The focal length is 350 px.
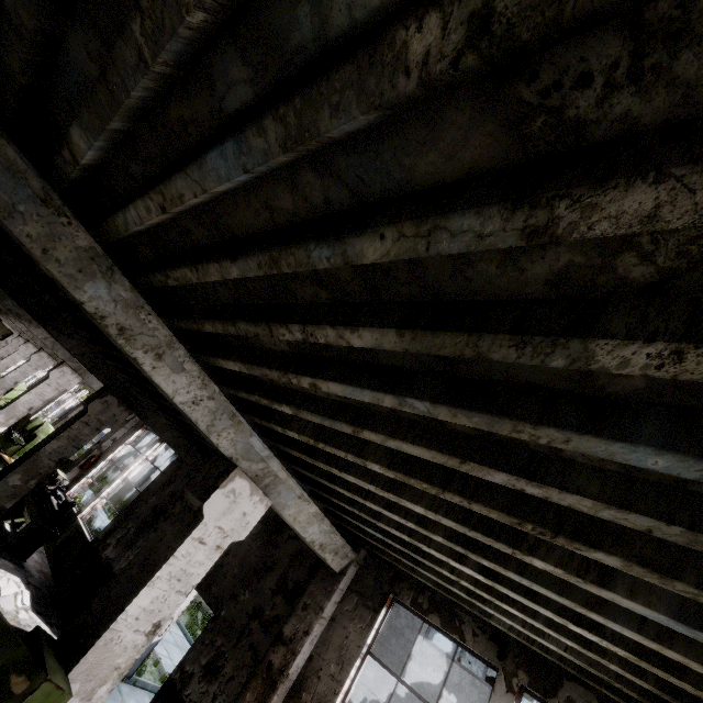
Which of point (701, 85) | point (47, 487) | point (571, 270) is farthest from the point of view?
point (47, 487)

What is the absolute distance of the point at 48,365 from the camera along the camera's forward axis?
659 inches

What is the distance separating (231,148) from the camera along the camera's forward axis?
160 centimetres

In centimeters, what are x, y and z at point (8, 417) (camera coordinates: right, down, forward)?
(-1123, 217, 1150)

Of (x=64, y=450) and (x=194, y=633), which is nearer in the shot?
(x=64, y=450)

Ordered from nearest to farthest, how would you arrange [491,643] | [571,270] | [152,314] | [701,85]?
[701,85], [571,270], [152,314], [491,643]

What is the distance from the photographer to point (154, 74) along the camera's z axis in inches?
63.6

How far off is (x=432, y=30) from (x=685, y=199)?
756 mm

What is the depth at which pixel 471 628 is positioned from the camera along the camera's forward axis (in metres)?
4.91

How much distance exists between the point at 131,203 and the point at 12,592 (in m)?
9.09

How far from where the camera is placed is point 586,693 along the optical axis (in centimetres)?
405

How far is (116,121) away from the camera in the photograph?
202cm

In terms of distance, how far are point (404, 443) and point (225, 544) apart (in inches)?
120

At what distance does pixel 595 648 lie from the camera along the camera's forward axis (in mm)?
3188

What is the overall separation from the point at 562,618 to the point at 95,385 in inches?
605

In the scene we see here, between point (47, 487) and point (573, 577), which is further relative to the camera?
point (47, 487)

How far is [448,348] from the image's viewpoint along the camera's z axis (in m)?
1.65

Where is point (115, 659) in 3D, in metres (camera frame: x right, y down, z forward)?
(-2.33, 3.05, 3.48)

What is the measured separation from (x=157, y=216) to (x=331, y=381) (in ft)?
5.49

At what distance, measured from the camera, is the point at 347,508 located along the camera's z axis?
491cm

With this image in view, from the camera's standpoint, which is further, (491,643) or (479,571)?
(491,643)

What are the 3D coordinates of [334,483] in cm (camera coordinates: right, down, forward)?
(-22, 170, 450)

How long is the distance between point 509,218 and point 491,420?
1076mm
